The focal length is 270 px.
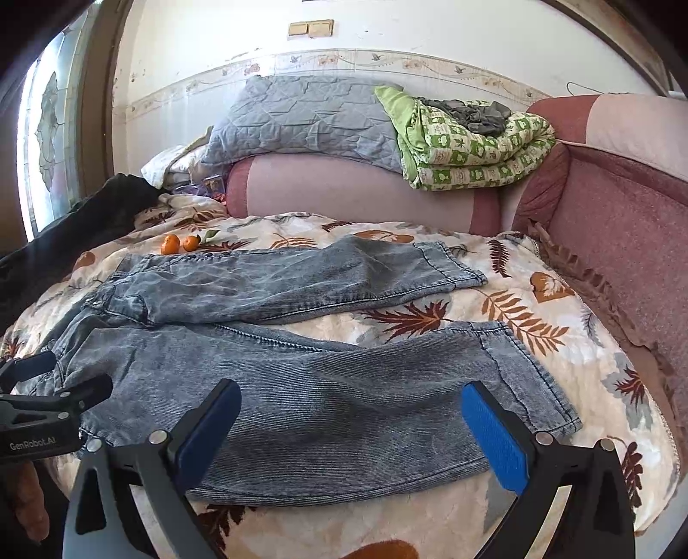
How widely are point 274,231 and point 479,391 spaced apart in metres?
0.508

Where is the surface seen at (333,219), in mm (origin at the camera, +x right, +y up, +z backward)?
(-39, 218, -662)

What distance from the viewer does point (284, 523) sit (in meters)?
0.119

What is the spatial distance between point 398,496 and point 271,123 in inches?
30.58

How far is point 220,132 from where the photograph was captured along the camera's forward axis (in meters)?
0.576

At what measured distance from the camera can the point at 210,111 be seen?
770 mm

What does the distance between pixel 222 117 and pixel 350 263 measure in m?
0.707

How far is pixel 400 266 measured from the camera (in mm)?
392

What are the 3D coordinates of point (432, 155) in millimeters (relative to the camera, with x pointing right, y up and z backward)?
(177, 311, -474)

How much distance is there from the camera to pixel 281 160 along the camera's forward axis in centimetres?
63.0

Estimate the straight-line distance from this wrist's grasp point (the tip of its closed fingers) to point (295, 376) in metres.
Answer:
0.065

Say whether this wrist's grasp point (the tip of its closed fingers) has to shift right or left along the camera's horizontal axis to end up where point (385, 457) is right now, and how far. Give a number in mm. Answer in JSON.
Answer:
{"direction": "right", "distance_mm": 24}

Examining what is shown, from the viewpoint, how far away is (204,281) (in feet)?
1.047

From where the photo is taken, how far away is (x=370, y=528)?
0.120m

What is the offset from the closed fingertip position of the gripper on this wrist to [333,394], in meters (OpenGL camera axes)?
(-0.011, -0.025, -0.041)

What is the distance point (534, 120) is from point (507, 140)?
0.427ft

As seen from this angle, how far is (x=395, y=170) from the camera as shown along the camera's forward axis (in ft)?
1.933

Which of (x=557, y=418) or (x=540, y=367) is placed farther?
(x=540, y=367)

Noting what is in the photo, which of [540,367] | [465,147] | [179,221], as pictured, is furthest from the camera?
[179,221]

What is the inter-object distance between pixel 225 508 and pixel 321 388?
111mm

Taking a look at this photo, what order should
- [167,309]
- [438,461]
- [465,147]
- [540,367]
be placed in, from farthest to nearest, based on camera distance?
[465,147]
[167,309]
[540,367]
[438,461]

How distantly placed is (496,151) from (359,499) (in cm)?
67.6

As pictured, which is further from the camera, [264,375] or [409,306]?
[409,306]

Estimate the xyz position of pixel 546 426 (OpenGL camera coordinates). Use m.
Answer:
(0.167, -0.104, -0.158)

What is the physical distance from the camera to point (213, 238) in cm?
49.9

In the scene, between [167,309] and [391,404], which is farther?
[167,309]

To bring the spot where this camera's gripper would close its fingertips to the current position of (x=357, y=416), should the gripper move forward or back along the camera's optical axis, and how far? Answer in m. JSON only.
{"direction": "forward", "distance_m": 0.044}
